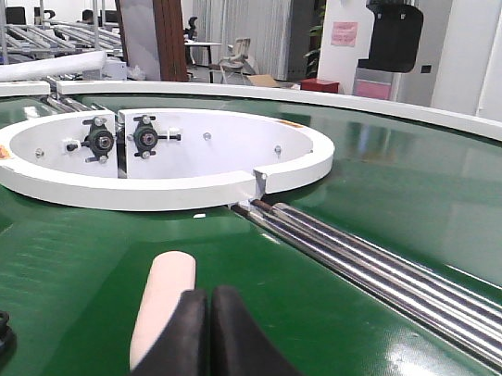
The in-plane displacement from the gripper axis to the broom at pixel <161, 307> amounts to 1.2 in left and 4.5 in down.
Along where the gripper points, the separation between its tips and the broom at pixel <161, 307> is 7.0 in.
